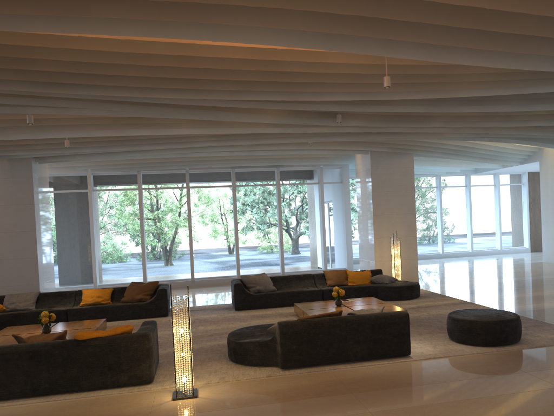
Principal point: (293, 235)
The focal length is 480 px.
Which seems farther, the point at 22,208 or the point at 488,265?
the point at 488,265

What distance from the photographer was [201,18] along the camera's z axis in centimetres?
427

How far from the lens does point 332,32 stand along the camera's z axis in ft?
15.3

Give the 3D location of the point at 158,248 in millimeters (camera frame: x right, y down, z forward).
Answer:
(-4057, 394, 14378)

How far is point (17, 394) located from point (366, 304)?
18.5 ft

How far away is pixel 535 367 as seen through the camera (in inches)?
214

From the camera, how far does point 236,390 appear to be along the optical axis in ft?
16.9

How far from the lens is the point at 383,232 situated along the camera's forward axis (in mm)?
12967

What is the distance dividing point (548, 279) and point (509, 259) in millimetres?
6166

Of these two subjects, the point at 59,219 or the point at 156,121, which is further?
the point at 59,219

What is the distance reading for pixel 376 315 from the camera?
234 inches

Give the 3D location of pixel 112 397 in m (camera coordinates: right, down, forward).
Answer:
(-1.93, 1.73, 5.13)

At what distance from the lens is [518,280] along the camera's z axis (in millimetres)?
12526

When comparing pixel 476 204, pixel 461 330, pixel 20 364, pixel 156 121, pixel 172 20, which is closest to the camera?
pixel 172 20

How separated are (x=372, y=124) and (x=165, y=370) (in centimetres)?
564

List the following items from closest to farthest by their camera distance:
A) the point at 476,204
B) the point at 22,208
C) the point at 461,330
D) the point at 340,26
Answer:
the point at 340,26 < the point at 461,330 < the point at 22,208 < the point at 476,204

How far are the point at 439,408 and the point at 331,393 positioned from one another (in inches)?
42.5

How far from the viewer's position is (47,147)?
10.1 m

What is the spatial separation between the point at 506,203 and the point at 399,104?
1526 centimetres

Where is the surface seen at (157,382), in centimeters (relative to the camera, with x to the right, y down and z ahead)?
(-157, 168, 552)

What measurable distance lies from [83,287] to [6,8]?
438 inches

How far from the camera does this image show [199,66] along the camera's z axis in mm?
5970
